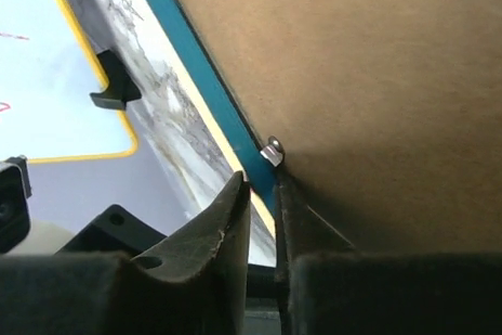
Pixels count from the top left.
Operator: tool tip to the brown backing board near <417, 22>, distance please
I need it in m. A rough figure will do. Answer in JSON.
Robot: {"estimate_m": 0.10}
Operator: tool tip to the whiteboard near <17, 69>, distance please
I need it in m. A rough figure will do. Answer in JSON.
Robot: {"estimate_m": 0.29}
